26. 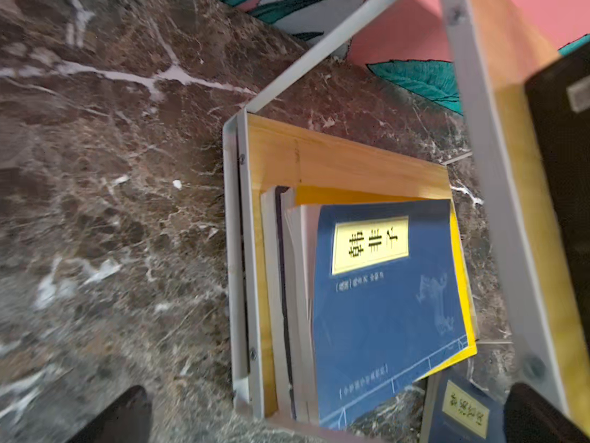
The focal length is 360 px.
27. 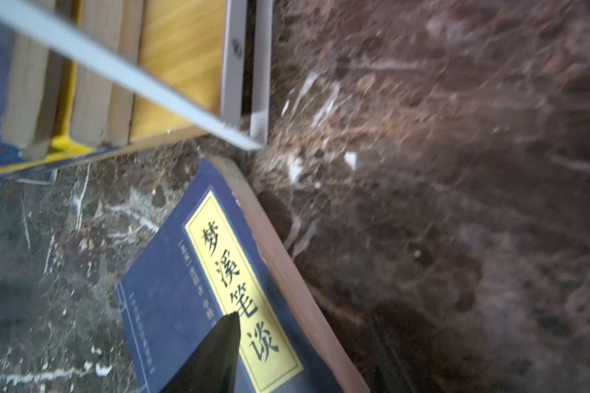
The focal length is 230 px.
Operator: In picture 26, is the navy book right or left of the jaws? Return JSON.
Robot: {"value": "right"}
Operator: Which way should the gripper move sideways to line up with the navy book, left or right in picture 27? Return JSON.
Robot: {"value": "left"}
